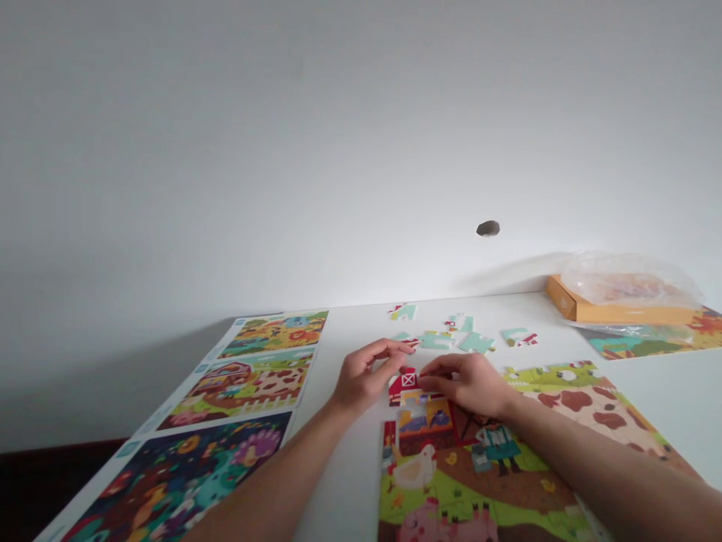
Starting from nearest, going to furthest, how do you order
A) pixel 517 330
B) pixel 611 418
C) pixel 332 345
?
pixel 611 418 → pixel 517 330 → pixel 332 345

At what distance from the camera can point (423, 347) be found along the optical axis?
38.9cm

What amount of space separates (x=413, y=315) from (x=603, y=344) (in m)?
0.345

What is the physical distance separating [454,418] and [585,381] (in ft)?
0.641

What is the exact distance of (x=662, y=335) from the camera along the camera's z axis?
25.1 cm

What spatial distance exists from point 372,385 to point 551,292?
41.5 centimetres

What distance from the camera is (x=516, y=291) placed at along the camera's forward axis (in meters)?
0.450

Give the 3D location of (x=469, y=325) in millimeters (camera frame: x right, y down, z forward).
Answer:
(198, 139, 404)

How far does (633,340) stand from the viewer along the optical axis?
0.268 m

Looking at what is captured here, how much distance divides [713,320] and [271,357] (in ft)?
2.608

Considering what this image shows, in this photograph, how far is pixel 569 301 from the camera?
332 mm

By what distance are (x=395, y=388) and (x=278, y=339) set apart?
269 millimetres

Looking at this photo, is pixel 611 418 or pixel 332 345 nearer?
pixel 611 418

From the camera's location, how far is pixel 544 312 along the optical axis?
37.8 cm

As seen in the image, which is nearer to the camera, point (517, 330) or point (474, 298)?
point (517, 330)

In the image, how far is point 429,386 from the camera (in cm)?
28.5

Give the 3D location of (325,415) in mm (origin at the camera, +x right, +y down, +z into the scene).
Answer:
(-33, 203, 283)

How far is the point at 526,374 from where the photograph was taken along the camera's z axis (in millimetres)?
284

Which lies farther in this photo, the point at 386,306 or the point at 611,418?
the point at 386,306

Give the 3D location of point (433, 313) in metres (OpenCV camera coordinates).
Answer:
(0.144, 0.118, 0.464)

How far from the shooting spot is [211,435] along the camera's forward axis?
36.0 cm

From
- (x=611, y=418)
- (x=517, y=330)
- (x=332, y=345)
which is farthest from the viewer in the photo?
(x=332, y=345)

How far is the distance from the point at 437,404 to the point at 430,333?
14.8 centimetres
